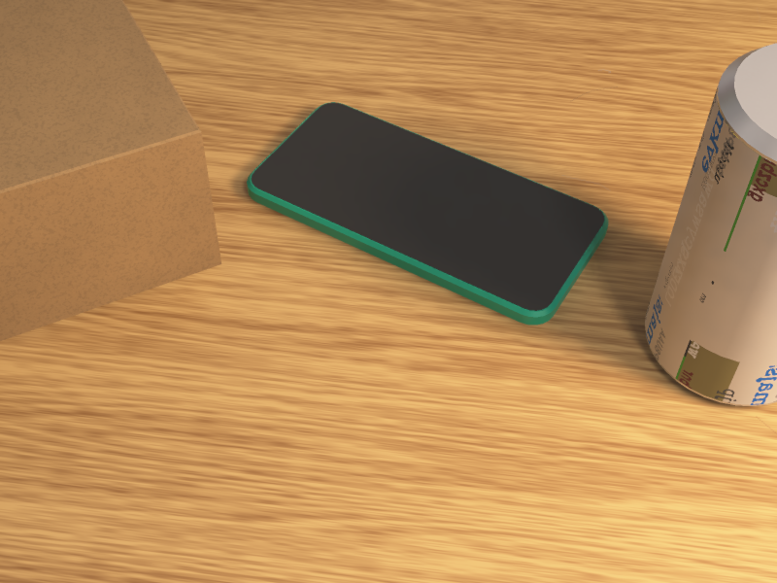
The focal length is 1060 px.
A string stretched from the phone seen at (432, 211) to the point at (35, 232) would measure 6.4 inches.
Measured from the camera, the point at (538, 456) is 15.0 inches away.
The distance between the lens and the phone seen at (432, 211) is 17.7 inches.
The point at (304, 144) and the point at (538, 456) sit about 7.2 inches from each other.
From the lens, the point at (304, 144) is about 18.8 inches away.
